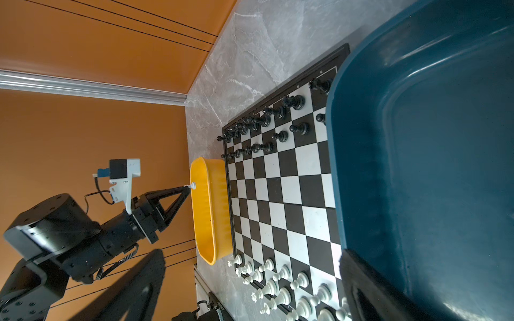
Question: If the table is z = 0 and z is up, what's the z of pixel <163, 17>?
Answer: 130 mm

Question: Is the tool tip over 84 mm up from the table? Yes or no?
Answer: yes

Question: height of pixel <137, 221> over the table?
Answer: 201 mm

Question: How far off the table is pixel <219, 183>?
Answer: 33 mm

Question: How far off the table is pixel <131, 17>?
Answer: 200 mm

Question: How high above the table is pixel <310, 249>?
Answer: 16 mm

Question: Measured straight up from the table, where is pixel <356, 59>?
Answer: 61 mm

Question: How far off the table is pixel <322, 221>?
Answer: 17 mm

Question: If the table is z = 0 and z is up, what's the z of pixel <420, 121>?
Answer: 0 mm

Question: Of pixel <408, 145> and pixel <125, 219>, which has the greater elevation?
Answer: pixel <125, 219>

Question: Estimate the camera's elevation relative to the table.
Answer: 200 mm

